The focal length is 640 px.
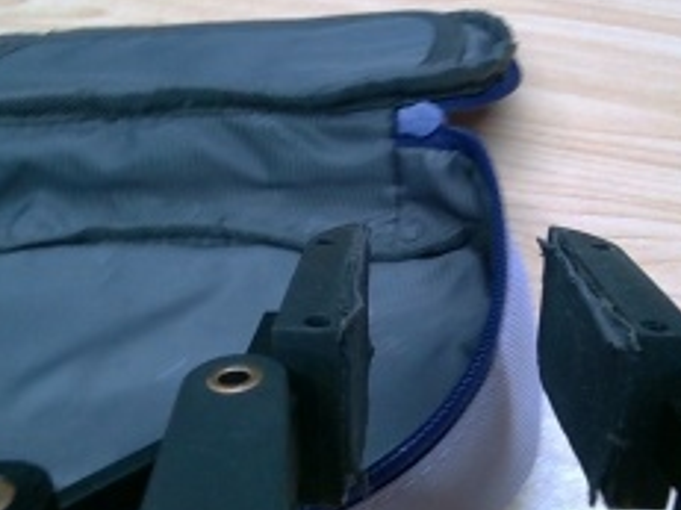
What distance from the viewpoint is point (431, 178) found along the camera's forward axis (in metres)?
0.202

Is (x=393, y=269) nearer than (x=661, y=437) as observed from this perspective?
No

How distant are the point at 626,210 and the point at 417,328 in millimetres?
79

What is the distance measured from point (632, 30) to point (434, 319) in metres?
0.167

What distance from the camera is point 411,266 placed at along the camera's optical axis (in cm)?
19.4

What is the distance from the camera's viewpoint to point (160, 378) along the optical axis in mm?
183

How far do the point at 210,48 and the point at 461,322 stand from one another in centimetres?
14.0

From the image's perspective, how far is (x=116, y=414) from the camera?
0.178 meters

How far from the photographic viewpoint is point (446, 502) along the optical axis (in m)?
0.134

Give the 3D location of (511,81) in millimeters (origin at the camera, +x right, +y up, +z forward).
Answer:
(62, 63, 227)

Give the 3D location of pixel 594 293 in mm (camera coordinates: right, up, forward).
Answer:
(34, -5, 82)

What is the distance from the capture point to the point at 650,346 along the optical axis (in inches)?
2.75

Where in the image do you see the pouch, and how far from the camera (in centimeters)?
(75, 319), 20.1 centimeters

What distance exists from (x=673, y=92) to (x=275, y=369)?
0.712 ft

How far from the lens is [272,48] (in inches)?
9.33

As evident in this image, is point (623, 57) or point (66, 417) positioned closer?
point (66, 417)

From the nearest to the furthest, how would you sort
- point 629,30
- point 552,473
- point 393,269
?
point 552,473 < point 393,269 < point 629,30

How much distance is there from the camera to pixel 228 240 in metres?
0.214
